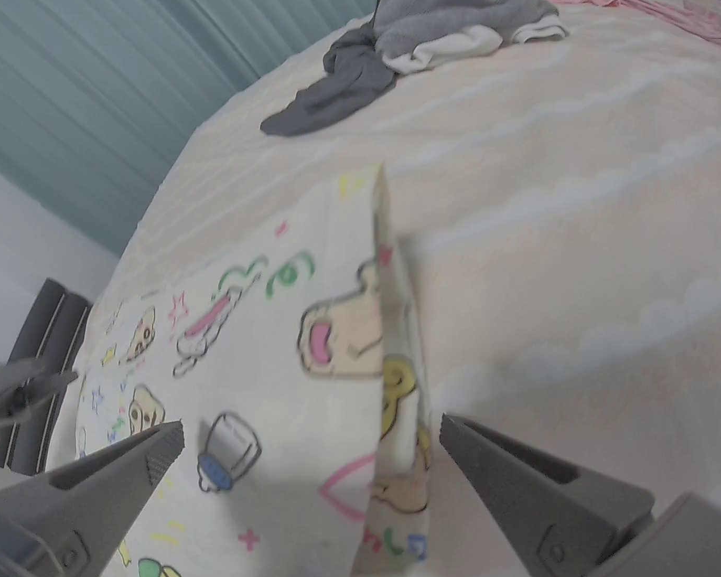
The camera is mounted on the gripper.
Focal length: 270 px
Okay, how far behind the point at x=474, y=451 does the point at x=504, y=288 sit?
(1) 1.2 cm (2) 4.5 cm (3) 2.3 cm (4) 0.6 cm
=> 2
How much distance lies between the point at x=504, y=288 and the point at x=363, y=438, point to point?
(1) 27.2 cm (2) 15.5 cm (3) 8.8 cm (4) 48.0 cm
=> 3
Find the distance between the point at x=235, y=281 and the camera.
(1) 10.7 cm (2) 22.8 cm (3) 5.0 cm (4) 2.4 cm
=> 1
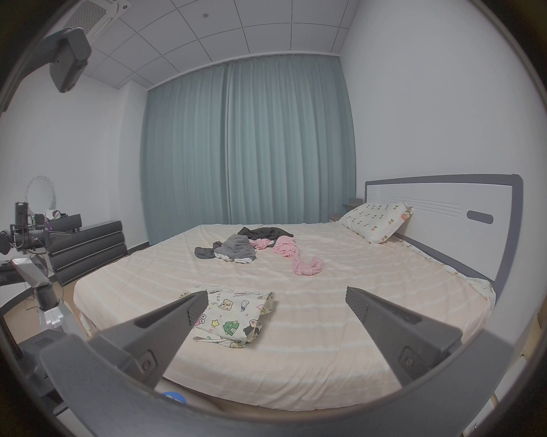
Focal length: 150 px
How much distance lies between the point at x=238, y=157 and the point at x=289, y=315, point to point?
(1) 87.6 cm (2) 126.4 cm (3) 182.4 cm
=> 3
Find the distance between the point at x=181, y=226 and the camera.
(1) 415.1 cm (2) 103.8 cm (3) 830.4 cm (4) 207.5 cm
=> 4
